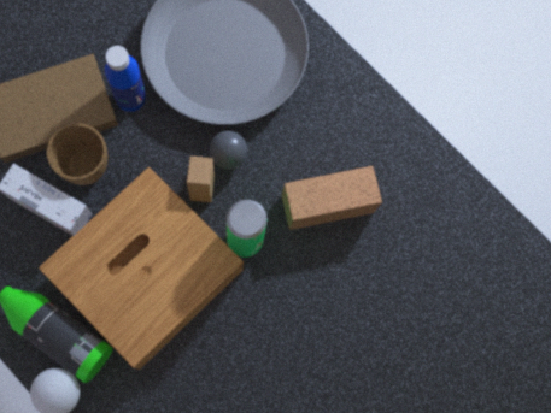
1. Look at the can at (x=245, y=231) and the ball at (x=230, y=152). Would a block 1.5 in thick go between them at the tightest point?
yes
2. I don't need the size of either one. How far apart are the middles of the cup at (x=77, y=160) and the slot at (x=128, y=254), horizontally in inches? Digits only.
6.6
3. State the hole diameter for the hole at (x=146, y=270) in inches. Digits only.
0.5
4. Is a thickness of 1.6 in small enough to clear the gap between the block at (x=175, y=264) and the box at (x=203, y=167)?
no
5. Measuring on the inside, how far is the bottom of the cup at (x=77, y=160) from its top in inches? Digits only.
2.6
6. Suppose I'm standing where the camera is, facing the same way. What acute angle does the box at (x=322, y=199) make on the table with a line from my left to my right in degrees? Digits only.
12
